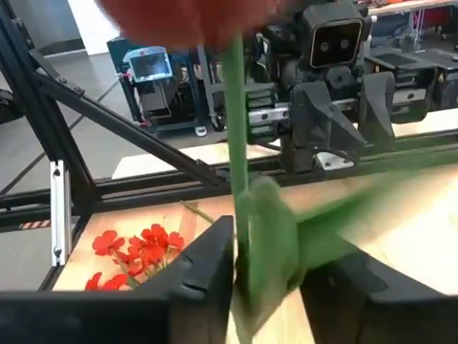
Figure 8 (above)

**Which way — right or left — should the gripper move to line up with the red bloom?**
left

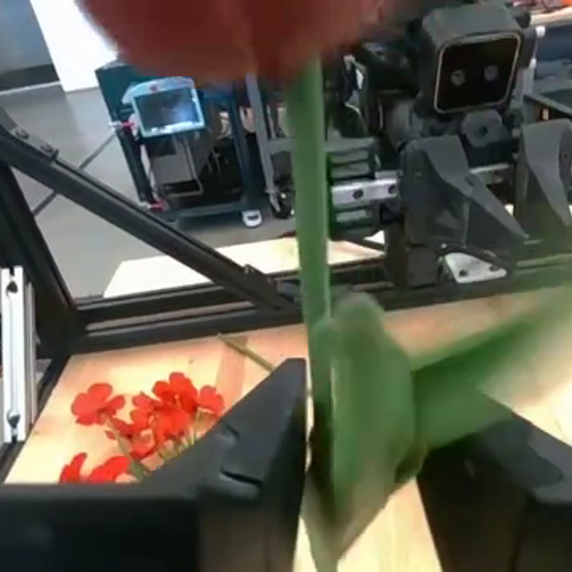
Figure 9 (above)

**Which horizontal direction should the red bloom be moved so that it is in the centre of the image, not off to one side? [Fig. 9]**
right

